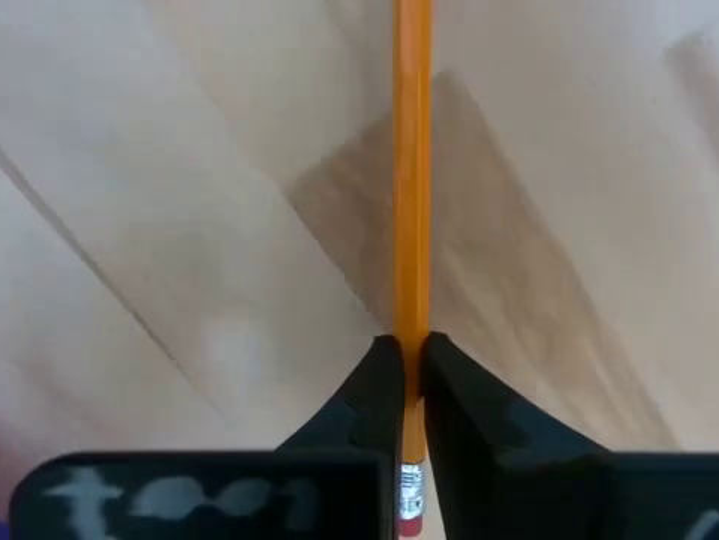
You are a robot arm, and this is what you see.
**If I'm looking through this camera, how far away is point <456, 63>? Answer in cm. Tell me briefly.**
Roughly 10.5 cm from the viewpoint.

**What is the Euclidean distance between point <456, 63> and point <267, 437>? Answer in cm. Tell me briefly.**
Around 9.6 cm.

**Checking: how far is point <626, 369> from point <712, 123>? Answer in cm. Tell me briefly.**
It comes to 6.2 cm.

